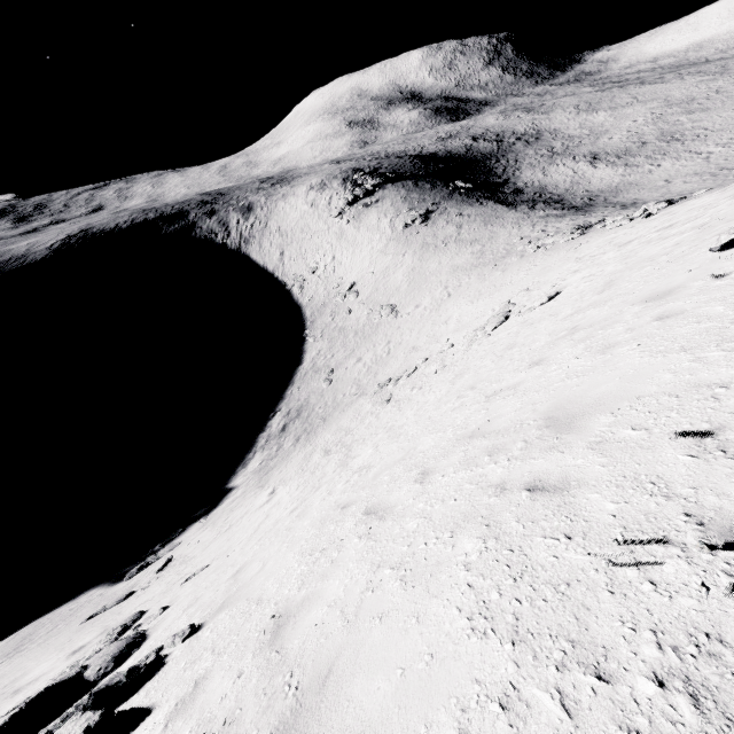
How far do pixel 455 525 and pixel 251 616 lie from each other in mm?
3665

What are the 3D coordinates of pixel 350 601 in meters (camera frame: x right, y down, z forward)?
(-0.17, 2.45, 3.83)

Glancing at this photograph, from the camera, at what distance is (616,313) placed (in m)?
7.56

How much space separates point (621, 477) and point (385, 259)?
4839 centimetres

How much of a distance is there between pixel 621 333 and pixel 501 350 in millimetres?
6899

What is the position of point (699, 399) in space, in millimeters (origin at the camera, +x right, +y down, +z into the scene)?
(3173, 312, 3508)

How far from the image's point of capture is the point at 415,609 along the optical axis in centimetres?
296

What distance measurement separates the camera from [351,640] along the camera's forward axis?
3.15m

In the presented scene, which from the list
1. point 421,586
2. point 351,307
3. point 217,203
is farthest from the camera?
point 217,203

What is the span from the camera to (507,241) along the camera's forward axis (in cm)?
3731

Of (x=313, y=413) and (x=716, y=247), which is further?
(x=313, y=413)

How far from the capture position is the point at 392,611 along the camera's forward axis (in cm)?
314

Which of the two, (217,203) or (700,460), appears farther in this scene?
(217,203)

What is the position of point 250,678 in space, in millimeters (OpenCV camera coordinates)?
(-1155, 3089, 3641)

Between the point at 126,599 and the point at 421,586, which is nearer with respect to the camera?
the point at 421,586

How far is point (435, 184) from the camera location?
2258 inches

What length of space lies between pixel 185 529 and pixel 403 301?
29.3 m

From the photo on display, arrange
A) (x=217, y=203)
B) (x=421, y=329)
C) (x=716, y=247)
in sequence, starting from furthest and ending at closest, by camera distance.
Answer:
(x=217, y=203) → (x=421, y=329) → (x=716, y=247)

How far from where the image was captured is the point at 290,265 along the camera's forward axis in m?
57.9

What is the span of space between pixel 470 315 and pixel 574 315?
16.6m

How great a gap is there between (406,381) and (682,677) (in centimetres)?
2184

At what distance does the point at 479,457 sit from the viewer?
529cm

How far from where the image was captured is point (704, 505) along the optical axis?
249 cm
